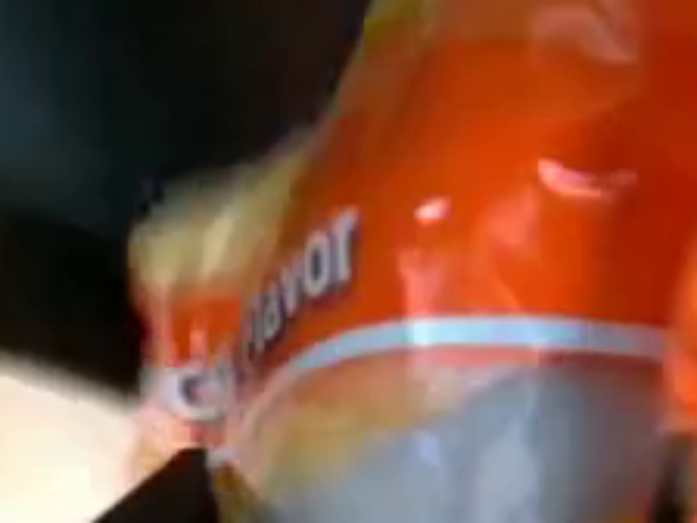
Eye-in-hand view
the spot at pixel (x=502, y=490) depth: 70 millimetres
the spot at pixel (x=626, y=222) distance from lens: 70 millimetres
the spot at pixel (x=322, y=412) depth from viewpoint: 78 millimetres
